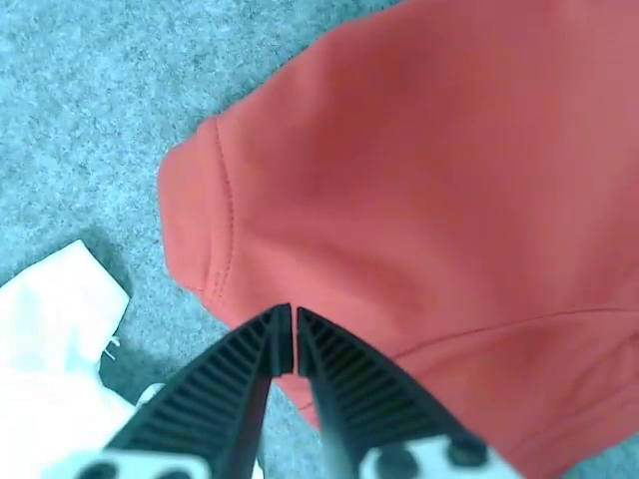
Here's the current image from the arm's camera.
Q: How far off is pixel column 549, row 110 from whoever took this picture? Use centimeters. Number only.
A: 17.2
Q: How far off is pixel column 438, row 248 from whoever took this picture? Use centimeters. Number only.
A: 17.6
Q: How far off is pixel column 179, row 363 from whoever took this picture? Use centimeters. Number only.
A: 21.0
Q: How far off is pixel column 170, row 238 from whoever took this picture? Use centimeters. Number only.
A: 19.9
